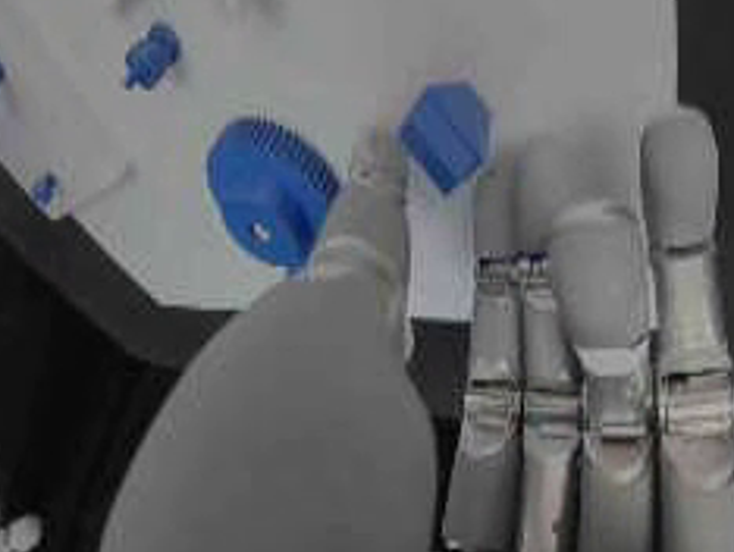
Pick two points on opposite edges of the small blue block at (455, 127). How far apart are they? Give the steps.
Actual size ≈ 2.5 cm
Endpoints: (414, 160), (485, 104)
Size in pixels = √((485 − 414)² + (160 − 104)²) = 90 px
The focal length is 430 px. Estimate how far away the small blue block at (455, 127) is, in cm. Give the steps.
Distance from the camera = focal length × actual size / size in pixels = 430 × 2.5 / 90 = 11.9 cm
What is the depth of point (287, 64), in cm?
12.6
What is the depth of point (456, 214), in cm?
15.8
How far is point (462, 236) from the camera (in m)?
0.17
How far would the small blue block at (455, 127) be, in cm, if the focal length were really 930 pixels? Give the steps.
Distance from the camera = focal length × actual size / size in pixels = 930 × 2.5 / 90 = 25.8 cm
